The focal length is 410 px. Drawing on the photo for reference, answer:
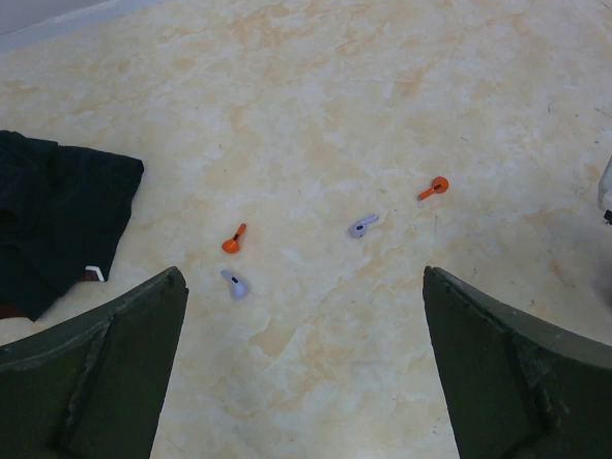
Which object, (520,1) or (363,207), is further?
(520,1)

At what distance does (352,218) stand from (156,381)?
292 mm

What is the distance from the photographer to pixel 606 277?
358 millimetres

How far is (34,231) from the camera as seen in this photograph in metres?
0.354

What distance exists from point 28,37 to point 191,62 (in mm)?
226

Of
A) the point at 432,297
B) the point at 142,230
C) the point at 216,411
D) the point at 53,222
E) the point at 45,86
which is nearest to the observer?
the point at 432,297

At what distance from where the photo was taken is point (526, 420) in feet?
0.262

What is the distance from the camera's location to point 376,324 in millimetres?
354

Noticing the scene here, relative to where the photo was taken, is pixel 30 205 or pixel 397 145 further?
pixel 397 145

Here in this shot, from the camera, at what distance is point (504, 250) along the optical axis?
37.2 cm

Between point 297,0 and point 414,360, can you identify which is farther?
point 297,0

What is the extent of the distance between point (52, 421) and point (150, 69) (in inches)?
19.17

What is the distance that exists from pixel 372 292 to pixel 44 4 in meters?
0.533

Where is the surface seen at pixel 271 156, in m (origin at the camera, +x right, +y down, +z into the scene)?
(-0.036, -0.076, 0.424)

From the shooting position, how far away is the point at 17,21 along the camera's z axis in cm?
50.3

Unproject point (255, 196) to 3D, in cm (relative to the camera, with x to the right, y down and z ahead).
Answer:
(-5.1, -3.3, 40.7)

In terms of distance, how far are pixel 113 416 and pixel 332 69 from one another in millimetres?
441

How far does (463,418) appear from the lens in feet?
0.367

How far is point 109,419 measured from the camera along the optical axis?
92mm

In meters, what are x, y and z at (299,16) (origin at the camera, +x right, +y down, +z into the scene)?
(-0.008, -0.266, 0.500)

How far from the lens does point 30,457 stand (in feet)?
0.225

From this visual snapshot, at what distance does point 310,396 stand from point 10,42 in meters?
0.563

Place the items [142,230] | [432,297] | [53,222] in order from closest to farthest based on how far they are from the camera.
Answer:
[432,297] < [53,222] < [142,230]
